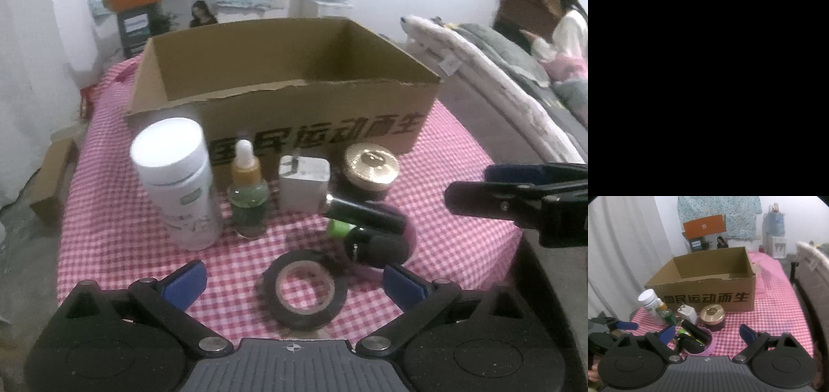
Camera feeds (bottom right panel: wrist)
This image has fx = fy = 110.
How far from the camera would you say the spot at (735, 289) is? Answer: 23.7 cm
checking depth order, the spot at (700, 307) or the spot at (740, 287) nearer the camera? Answer: The spot at (740, 287)
Tell me the distance from the viewpoint to the pink bowl located at (710, 348). Answer: 20.5 cm
